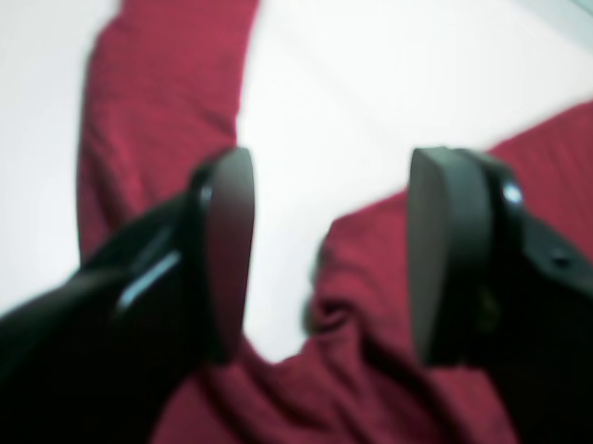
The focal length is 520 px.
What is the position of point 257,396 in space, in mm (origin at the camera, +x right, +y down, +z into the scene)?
(-15, 69, 210)

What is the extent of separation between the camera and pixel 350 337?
232mm

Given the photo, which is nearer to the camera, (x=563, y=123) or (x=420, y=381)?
(x=420, y=381)

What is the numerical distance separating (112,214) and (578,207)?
30.1 centimetres

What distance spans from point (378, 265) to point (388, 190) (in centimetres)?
4.7

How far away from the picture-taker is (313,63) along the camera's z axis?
0.297 metres

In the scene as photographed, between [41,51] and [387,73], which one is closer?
[41,51]

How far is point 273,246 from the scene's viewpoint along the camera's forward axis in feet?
0.778

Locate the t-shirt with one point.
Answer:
(577,226)

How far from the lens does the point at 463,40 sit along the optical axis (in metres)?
0.370

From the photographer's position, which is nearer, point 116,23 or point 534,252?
point 534,252

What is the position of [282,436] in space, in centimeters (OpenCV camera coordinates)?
(-0.5, 8.3, 20.4)

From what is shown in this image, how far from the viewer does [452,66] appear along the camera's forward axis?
35.1 cm

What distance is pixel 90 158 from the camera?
22.2cm

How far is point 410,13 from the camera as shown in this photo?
1.172 ft

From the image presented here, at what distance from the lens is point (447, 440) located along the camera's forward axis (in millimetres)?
235

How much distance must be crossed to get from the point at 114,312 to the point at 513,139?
327mm

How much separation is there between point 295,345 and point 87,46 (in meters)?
0.165
